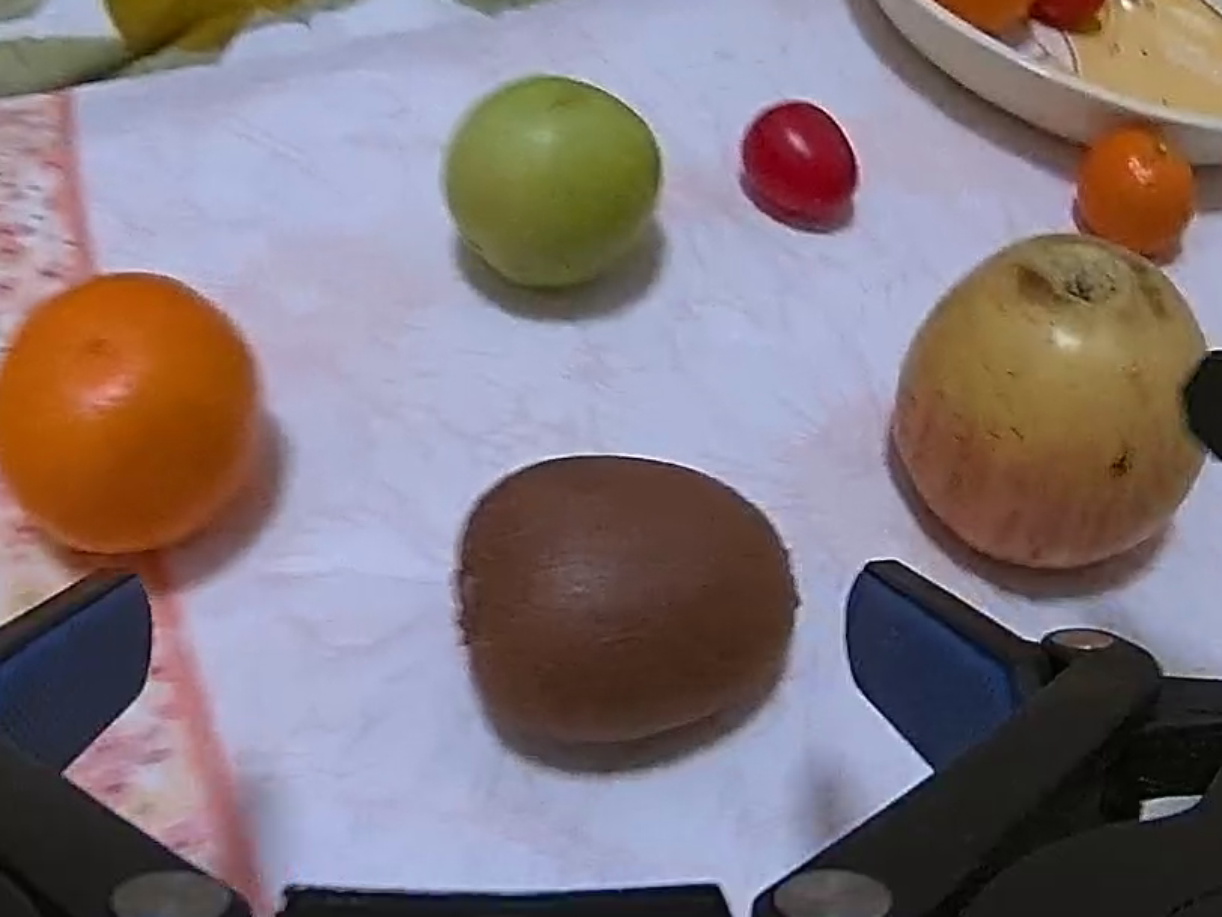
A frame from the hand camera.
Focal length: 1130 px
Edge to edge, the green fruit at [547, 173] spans 50 mm.
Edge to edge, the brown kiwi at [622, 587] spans 61 mm.
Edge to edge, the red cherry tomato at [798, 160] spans 32 mm.
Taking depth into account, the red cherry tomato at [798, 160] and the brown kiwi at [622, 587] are 152 mm apart.
